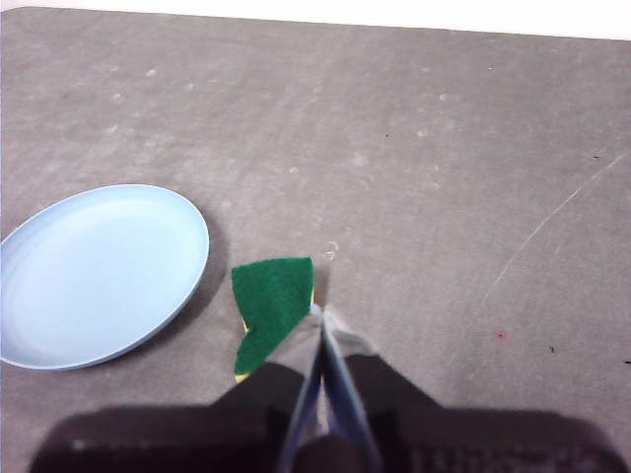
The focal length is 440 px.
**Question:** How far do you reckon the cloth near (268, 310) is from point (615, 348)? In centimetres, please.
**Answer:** 26.4

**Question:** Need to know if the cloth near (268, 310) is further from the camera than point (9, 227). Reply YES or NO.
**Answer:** NO

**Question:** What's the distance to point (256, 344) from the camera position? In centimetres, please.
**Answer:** 32.4

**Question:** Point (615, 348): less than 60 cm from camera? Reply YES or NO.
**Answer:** YES

